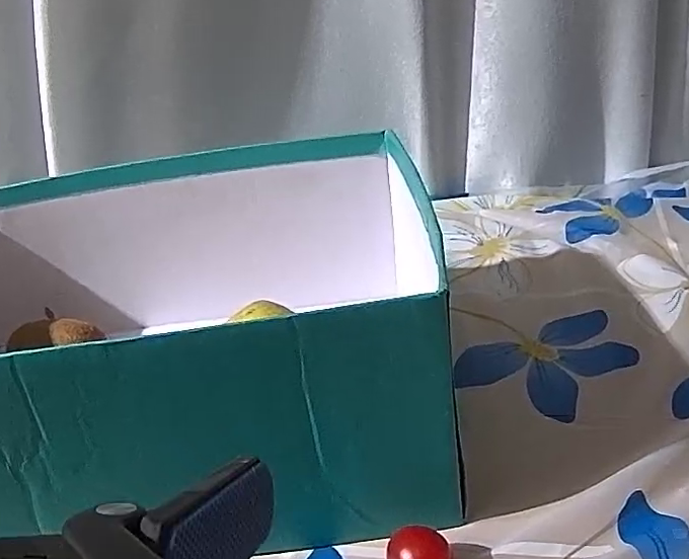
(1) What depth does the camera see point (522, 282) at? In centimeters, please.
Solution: Approx. 47.5cm
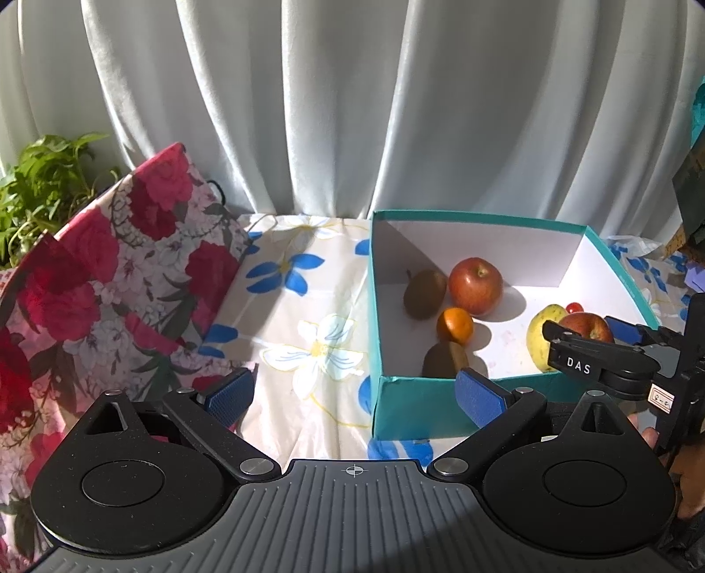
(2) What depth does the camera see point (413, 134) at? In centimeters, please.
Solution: Approx. 41.4cm
